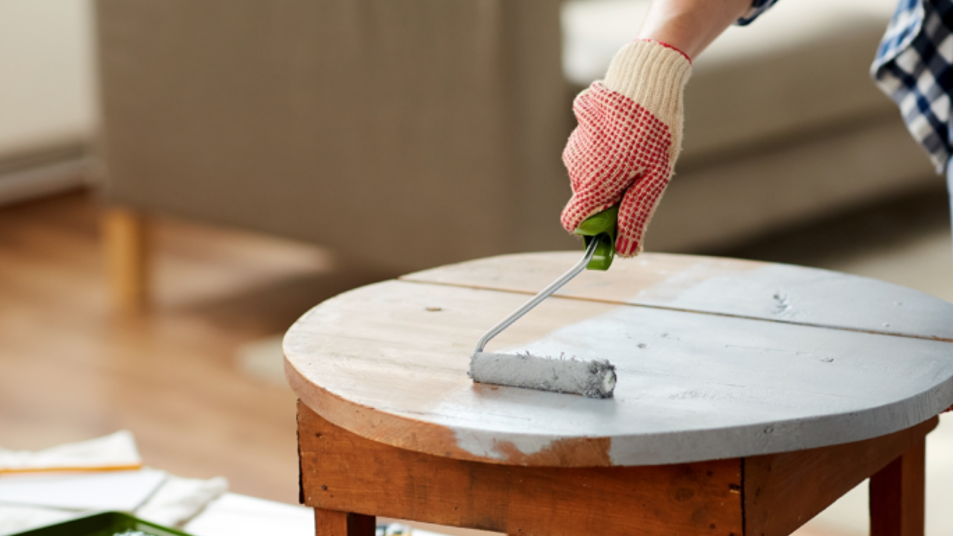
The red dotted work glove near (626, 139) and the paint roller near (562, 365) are 0.6 ft apart.
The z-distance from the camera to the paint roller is 5.6 ft.
